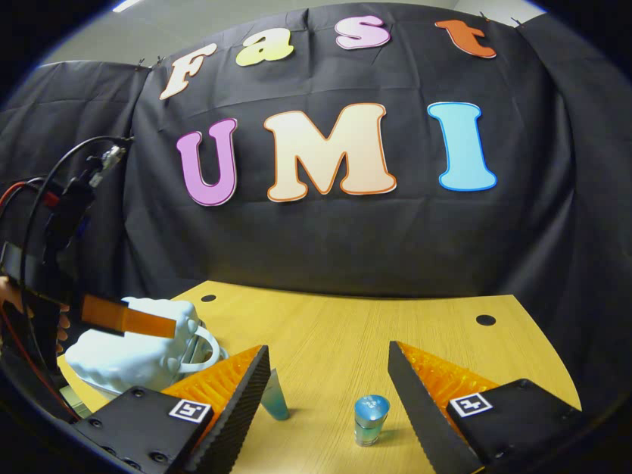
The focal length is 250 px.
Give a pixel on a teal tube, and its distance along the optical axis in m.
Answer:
(276,395), 0.260 m

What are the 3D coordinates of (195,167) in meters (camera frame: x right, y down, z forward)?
(-0.414, -0.272, 0.730)

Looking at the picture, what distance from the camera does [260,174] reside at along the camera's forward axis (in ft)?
2.266

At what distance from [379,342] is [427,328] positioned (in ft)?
0.425

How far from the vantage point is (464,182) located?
0.553 m

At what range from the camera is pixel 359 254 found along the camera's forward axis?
0.667m

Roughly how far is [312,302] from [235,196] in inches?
17.29

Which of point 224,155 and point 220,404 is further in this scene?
point 224,155

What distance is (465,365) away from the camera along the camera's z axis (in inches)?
13.50

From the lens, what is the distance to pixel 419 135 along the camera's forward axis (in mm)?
566

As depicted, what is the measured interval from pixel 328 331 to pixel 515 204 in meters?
0.654

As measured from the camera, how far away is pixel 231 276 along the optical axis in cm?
80.5

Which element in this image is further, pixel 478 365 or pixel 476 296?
pixel 476 296

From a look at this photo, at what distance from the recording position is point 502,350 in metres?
0.344

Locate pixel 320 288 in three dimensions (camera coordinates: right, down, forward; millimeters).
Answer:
(13, 179, 723)

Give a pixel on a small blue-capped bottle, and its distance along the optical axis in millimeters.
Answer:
[368, 419], 174 millimeters

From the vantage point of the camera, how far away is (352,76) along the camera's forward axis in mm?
579

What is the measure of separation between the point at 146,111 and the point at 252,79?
0.598 meters

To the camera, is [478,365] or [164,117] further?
[164,117]
